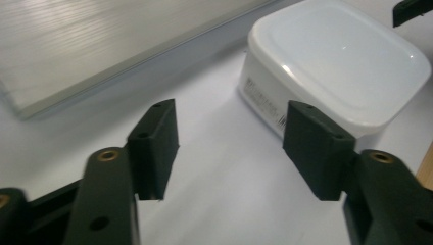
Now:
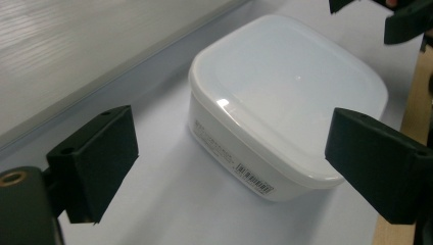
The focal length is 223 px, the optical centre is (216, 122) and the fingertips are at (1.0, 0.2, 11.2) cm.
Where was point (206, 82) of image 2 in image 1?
[267, 43]
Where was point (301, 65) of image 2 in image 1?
[348, 39]
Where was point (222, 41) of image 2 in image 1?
[278, 13]
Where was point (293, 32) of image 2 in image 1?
[342, 11]
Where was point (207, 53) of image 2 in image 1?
[266, 20]
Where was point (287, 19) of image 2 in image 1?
[337, 1]
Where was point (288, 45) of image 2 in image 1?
[336, 22]
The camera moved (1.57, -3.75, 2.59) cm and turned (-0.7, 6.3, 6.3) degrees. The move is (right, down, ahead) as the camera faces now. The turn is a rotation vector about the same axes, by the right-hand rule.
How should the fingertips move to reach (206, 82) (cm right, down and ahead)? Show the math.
In image 1: (267, 43)
Lens distortion: small
Corrected for the turn = (267, 43) rotated by (0.7, -6.3, -6.3) degrees = (233, 38)
Disparity in y = 38 − 82 = -44 px
Pixels from centre = 38 − 122 = -84 px
Depth = (focal length × move down − pixels from centre × move ahead) / disparity = (223 × (-3.75) − (-84) × 2.59) / (-44) = (-836.25 − (-217.56)) / (-44) = -618.69 / (-44) = 14.1 cm
Right of the camera = (x − centre x) × depth / focal length = (206 − 216) × 14.1 / 223 = -0.6 cm
Down from the camera = (y − centre y) × depth / focal length = (82 − 122) × 14.1 / 223 = -2.5 cm
Offset = (right, down, depth) − fingertips = (-0.6, -2.5, 14.1) − (1.0, 0.2, 11.2) = (-1.6, -2.7, 2.9) cm
Between the fingers? no
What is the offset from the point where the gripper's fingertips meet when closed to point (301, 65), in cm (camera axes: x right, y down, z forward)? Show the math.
In image 1: (348, 39)
Lens distortion: small
Corrected for the turn = (348, 39) rotated by (0.7, -6.3, -6.3) degrees = (308, 28)
Disparity in y = 28 − 65 = -37 px
Pixels from centre = 28 − 122 = -94 px
Depth = (focal length × move down − pixels from centre × move ahead) / disparity = (223 × (-3.75) − (-94) × 2.59) / (-37) = (-836.25 − (-243.46)) / (-37) = -592.79 / (-37) = 16.0 cm
Right of the camera = (x − centre x) × depth / focal length = (301 − 216) × 16.0 / 223 = 6.1 cm
Down from the camera = (y − centre y) × depth / focal length = (65 − 122) × 16.0 / 223 = -4.1 cm
Offset = (right, down, depth) − fingertips = (6.1, -4.1, 16.0) − (1.0, 0.2, 11.2) = (5.1, -4.3, 4.8) cm
Between the fingers? no
